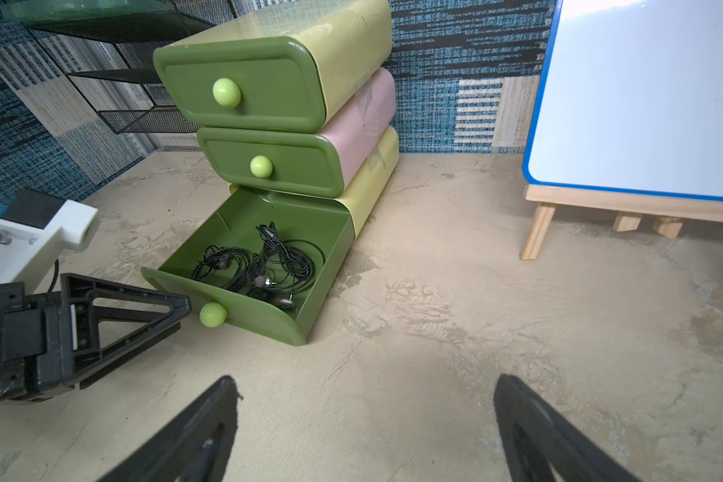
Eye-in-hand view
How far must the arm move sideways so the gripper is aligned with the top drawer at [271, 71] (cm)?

Left 8.7 centimeters.

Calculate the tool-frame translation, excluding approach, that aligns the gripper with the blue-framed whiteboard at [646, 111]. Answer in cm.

Right 23.6 centimeters; up 7.6 centimeters.

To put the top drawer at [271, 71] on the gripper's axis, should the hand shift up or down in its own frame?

Up.

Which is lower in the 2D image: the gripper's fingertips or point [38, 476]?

Point [38, 476].

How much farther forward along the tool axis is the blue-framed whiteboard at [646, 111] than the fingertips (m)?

About 0.191 meters.

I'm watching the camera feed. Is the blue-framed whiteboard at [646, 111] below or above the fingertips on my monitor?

Above.

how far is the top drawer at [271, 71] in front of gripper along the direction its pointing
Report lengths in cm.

About 21.3 centimeters.

